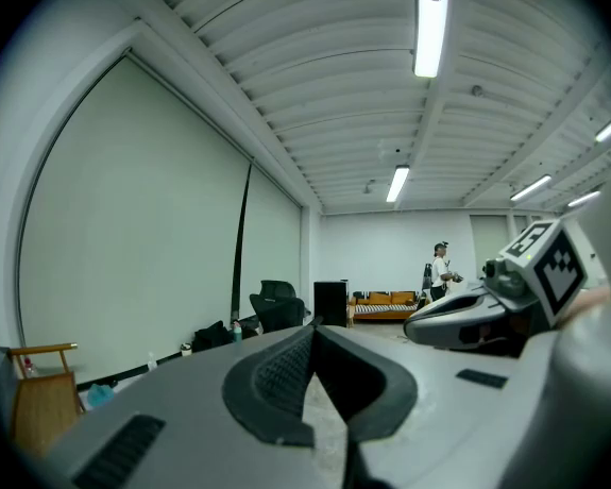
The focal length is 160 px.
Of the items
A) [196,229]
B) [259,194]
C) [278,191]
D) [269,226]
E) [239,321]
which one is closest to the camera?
[196,229]

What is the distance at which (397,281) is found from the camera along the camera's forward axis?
3.541 meters

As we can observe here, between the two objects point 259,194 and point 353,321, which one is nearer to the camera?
point 259,194

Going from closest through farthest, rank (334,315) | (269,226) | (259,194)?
(334,315)
(259,194)
(269,226)

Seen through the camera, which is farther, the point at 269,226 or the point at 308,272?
the point at 308,272

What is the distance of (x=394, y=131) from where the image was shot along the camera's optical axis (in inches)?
64.70

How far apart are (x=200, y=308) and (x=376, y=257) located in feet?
12.341

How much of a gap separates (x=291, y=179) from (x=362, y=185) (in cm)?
155.6

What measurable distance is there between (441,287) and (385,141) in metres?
2.373

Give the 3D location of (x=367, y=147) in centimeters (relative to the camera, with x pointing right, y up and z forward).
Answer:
(89.1, 143.1, 203.3)

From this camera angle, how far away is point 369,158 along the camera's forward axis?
2.284 metres

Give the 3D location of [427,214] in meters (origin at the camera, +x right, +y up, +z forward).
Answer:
(3.212, 0.806, 3.535)

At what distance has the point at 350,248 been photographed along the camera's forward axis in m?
4.052

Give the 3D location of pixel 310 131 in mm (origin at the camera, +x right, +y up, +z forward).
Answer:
(58, 1481, 1831)

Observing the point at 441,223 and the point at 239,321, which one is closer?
the point at 239,321

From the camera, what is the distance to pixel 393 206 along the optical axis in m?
3.780

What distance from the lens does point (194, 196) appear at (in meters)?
1.214

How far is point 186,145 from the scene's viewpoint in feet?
3.509

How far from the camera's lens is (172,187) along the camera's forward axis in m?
1.011

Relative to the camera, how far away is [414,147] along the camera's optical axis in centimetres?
176.3

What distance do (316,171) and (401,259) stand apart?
290.2 cm

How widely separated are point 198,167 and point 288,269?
6.893ft

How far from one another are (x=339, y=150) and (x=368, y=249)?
257.0 cm
